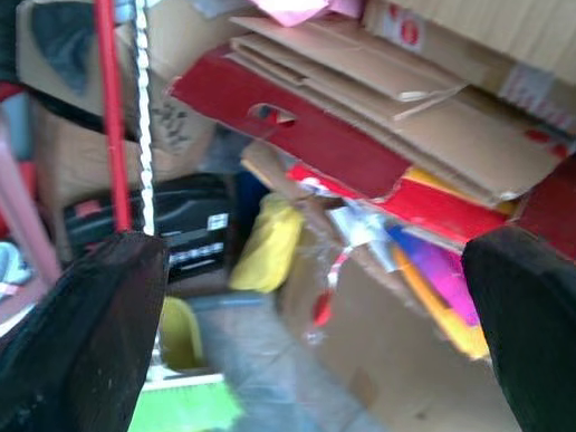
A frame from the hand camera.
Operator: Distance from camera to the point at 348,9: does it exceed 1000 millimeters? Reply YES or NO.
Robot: NO
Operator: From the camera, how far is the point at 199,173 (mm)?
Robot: 910 millimeters
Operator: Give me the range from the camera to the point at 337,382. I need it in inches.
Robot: 35.2 inches
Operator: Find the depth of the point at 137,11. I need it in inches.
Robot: 24.1 inches
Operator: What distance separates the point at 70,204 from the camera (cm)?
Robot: 82.8 centimeters
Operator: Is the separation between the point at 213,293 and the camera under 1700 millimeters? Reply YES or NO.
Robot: YES
